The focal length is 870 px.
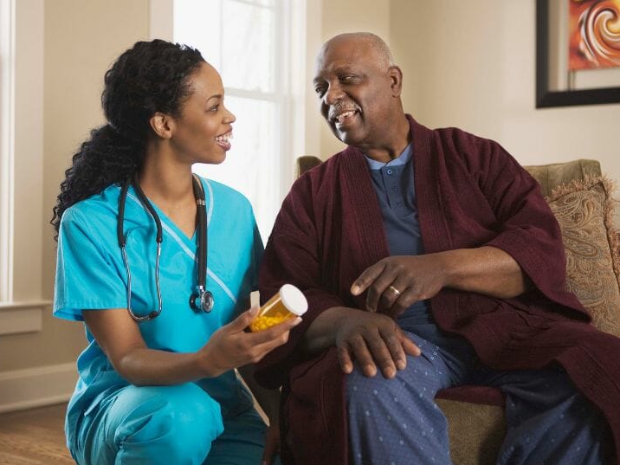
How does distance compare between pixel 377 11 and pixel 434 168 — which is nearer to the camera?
pixel 434 168

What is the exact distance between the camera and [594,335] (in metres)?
1.66

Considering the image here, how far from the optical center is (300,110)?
4.76 metres

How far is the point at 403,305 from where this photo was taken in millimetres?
1674

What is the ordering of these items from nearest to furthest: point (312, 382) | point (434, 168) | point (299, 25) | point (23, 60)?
point (312, 382)
point (434, 168)
point (23, 60)
point (299, 25)

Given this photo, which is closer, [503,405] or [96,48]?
[503,405]

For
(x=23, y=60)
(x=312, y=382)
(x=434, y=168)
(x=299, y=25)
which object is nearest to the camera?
(x=312, y=382)

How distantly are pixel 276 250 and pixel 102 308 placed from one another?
0.45m

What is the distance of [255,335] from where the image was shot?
4.44 ft

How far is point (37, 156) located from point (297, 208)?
1.74 m

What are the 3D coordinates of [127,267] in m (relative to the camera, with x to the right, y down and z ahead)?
(-0.35, 0.07, 1.68)

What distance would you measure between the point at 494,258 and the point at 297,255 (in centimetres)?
43

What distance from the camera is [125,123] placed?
1835 mm

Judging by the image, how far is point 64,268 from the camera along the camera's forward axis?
1.65 meters

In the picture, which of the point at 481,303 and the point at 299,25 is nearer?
the point at 481,303

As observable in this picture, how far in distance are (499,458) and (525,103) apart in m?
3.46

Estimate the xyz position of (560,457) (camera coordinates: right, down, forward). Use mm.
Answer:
(445, 399, 1552)

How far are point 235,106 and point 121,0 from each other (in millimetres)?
944

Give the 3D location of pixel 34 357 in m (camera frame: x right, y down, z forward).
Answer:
(-1.10, 0.50, 3.45)

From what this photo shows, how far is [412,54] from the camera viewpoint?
521 centimetres

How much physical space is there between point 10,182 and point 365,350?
2.19 meters

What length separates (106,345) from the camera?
163 centimetres

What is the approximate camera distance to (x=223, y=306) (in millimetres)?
1803
